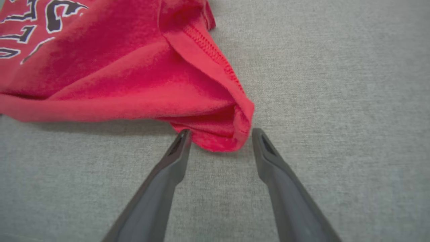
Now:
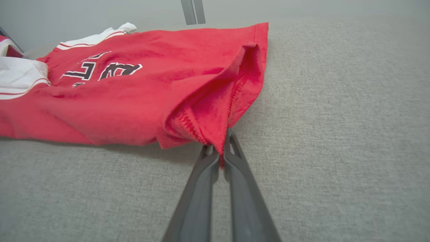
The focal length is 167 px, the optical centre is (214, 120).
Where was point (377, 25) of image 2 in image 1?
out of view
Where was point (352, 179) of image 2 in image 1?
[336, 60]
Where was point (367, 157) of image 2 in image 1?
[349, 45]
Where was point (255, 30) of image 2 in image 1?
out of view
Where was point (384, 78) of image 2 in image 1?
out of view
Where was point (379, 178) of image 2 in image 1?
[359, 58]
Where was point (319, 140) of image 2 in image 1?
[306, 37]
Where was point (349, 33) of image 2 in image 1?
out of view
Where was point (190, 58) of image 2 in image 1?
out of view
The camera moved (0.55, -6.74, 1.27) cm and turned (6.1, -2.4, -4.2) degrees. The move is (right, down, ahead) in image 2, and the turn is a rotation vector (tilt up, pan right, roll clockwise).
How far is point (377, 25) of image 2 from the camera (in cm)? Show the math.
In image 1: out of view, so can't triangulate
Depth by eye ≈ 25.8 cm
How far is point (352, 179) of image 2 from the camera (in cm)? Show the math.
In image 1: (336, 60)
Lens distortion: small
Corrected for the turn = (336, 60) rotated by (-6.1, 2.4, 4.2) degrees = (347, 87)
Disparity in y = 87 - 179 = -92 px
Pixels from centre = 87 - 120 = -33 px
Depth = (focal length · move down - pixels from centre · move ahead) / disparity = (167 · (-6.74) - (-33) · 1.27) / (-92) = (-1125.58 - (-41.91)) / (-92) = -1083.67 / (-92) = 11.8 cm
